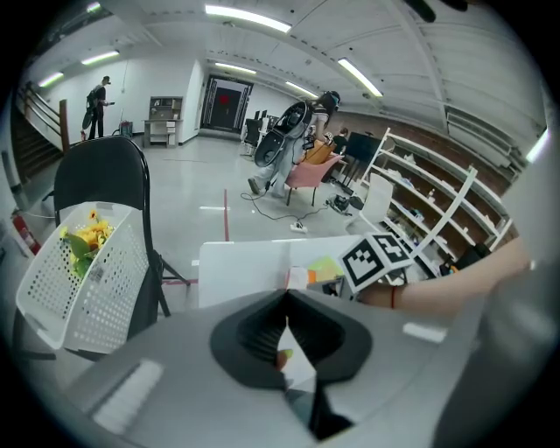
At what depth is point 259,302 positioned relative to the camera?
83mm

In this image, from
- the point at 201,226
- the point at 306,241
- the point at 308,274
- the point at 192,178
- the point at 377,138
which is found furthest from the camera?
the point at 377,138

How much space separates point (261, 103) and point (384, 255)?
240.98 inches

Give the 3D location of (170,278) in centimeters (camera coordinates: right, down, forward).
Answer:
(-56.3, 27.7, 50.5)

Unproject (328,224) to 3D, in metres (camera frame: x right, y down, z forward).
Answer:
(0.614, 0.019, 1.759)

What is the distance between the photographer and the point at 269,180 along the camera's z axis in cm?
178.1

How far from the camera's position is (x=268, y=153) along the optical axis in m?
1.47

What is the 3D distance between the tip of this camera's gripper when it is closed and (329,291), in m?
0.14

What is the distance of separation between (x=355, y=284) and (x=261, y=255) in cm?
39.0

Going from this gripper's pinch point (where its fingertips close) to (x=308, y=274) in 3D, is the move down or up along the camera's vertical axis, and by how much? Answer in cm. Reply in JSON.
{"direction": "down", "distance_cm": 11.3}

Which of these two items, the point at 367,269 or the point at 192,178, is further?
the point at 192,178

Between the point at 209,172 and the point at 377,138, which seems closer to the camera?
the point at 209,172

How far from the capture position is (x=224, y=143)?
13.258 ft

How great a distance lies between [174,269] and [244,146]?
15.740 ft

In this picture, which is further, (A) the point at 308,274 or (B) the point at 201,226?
(B) the point at 201,226

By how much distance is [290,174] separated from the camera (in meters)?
1.65

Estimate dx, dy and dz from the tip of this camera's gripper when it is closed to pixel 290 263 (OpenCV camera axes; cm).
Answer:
(1.7, 11.0, 40.2)

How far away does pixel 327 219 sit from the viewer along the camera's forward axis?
1880 millimetres

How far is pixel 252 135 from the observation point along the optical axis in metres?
2.80

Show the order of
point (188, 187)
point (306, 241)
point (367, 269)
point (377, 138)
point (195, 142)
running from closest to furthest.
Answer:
point (367, 269) < point (306, 241) < point (188, 187) < point (377, 138) < point (195, 142)

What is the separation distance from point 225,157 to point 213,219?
229.9 centimetres

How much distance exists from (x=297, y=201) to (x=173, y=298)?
1844 millimetres

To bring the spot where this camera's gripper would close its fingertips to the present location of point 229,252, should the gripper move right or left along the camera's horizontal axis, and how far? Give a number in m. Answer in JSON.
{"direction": "left", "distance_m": 0.207}

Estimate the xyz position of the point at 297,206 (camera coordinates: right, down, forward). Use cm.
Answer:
(19.0, -24.5, 188.2)

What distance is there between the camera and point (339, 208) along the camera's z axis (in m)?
2.23

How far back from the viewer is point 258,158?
148.1 centimetres

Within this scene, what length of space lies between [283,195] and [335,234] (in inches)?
36.64
